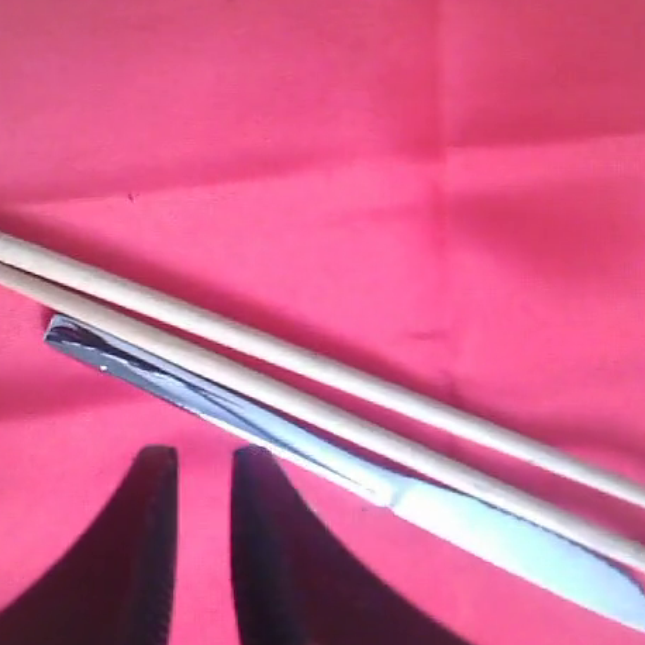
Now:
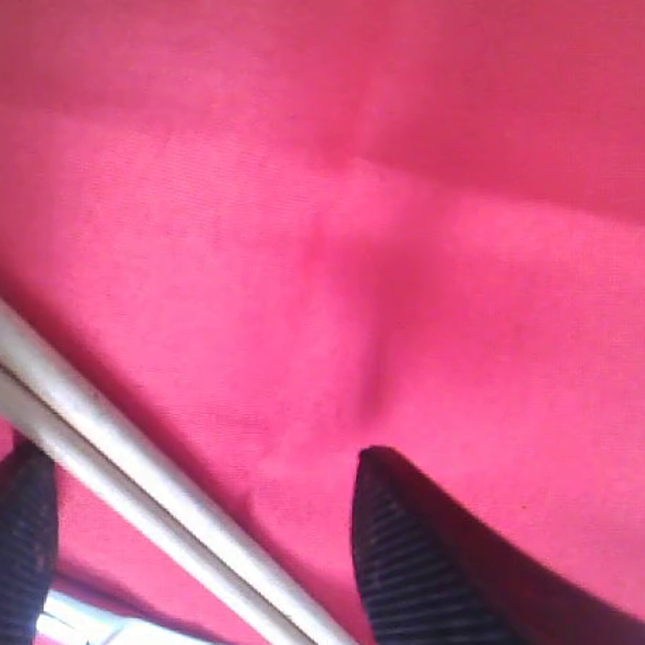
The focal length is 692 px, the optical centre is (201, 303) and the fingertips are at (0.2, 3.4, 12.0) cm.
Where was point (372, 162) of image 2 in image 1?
[461, 147]
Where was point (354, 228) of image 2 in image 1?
[464, 189]
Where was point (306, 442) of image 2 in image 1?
[484, 340]
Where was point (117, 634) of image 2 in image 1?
[403, 493]
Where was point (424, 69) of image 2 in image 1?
[474, 81]
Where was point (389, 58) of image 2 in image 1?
[447, 82]
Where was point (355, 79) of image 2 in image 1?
[430, 102]
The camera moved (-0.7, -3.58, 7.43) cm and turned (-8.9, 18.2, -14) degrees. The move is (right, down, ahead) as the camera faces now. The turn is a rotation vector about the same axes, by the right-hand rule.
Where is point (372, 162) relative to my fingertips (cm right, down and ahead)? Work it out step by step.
In image 1: (461, 147)
Lens distortion: small
Corrected for the turn = (461, 147) rotated by (8.9, -18.2, 14) degrees = (278, 86)
Disparity in x = 278 - 372 = -94 px
Pixels from centre = 278 - 201 = 77 px
Depth = (focal length * move right - pixels from centre * move ahead) / disparity = (692 * (-0.7) - 77 * 7.43) / (-94) = (-484.4 - 572.11) / (-94) = -1056.51 / (-94) = 11.2 cm
Right of the camera = (x - centre x) * depth / focal length = (372 - 201) * 11.2 / 692 = 2.8 cm
Down from the camera = (y - centre y) * depth / focal length = (162 - 303) * 11.2 / 692 = -2.3 cm
From the fingertips = (right, down, depth) - fingertips = (2.8, -2.3, 11.2) - (0.2, 3.4, 12.0) = (2.6, -5.7, -0.8) cm
Between the fingers? no
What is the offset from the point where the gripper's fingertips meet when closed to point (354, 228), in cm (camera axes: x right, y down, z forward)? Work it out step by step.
In image 1: (464, 189)
Lens distortion: small
Corrected for the turn = (464, 189) rotated by (8.9, -18.2, 14) degrees = (270, 127)
Disparity in y = 127 - 228 = -101 px
Pixels from centre = 127 - 303 = -176 px
Depth = (focal length * move down - pixels from centre * move ahead) / disparity = (692 * (-3.58) - (-176) * 7.43) / (-101) = (-2477.36 - (-1307.68)) / (-101) = -1169.68 / (-101) = 11.6 cm
Right of the camera = (x - centre x) * depth / focal length = (354 - 201) * 11.6 / 692 = 2.6 cm
Down from the camera = (y - centre y) * depth / focal length = (228 - 303) * 11.6 / 692 = -1.3 cm
From the fingertips = (right, down, depth) - fingertips = (2.6, -1.3, 11.6) - (0.2, 3.4, 12.0) = (2.4, -4.7, -0.4) cm
Between the fingers? no
